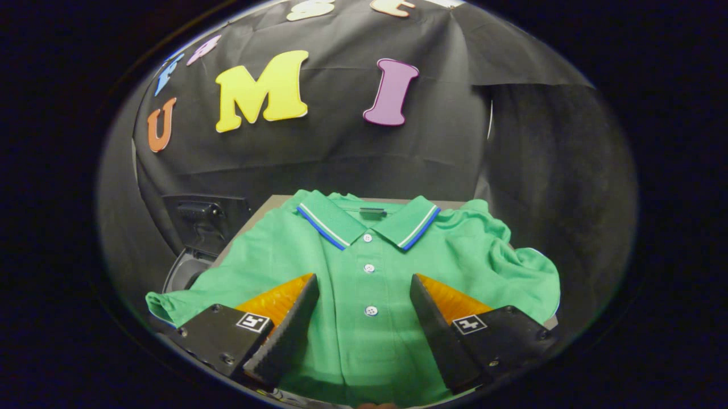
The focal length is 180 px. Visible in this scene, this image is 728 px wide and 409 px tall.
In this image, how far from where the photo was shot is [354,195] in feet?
2.26

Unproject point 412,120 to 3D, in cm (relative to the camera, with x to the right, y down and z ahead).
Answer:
(14.6, -33.7, 54.0)

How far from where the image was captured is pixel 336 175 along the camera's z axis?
638 mm

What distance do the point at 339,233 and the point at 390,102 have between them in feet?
1.76

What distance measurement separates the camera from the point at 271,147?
1.774 ft

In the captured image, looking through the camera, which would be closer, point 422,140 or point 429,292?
point 429,292

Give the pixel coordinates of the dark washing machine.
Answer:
[187,267]

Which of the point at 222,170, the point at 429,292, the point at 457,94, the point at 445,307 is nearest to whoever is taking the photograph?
the point at 445,307

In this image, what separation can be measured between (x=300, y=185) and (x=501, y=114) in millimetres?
779

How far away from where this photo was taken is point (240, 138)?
0.50m

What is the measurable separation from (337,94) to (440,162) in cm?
44.5

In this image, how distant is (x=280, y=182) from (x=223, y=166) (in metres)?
0.28

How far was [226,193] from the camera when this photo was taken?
61.2cm

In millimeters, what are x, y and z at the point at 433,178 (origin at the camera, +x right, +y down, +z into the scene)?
(240, -125, 648)

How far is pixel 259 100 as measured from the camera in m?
0.42

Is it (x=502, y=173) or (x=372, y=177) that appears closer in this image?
(x=502, y=173)

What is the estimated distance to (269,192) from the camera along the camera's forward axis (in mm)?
642

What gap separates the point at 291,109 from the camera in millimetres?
473

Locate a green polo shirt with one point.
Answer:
[364,272]
